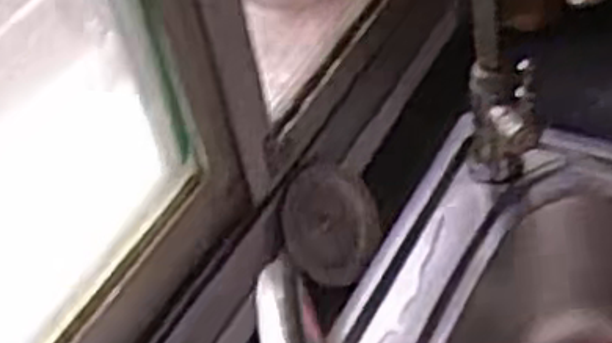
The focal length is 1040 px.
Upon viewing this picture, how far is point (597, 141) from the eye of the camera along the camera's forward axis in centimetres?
78.9

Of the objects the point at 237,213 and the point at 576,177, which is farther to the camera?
the point at 576,177

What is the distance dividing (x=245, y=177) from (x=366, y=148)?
0.405 ft

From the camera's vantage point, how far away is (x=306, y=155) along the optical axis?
74.1 centimetres

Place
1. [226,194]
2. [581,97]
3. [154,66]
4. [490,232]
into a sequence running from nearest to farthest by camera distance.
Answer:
[154,66] < [226,194] < [490,232] < [581,97]

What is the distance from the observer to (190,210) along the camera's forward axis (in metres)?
0.679

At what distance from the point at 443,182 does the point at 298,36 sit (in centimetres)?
19.0

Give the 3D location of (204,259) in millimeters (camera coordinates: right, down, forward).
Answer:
(-65, 57, 692)

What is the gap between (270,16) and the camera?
0.878 meters

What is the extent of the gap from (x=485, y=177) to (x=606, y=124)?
0.145 metres

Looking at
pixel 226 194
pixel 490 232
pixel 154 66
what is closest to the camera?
pixel 154 66

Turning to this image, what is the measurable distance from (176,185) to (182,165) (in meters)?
0.014

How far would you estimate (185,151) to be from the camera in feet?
2.184

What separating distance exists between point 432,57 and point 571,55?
0.413ft

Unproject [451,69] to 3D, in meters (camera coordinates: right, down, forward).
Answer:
(0.118, -0.083, 0.844)

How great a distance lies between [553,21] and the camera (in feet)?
2.937

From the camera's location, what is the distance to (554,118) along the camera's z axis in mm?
863

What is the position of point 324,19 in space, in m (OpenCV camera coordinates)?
(0.015, -0.131, 0.897)

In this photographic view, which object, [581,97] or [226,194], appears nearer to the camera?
[226,194]

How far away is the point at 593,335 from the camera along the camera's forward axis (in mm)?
843

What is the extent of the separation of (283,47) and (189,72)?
9.96 inches

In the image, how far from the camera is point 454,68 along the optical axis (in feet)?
2.768
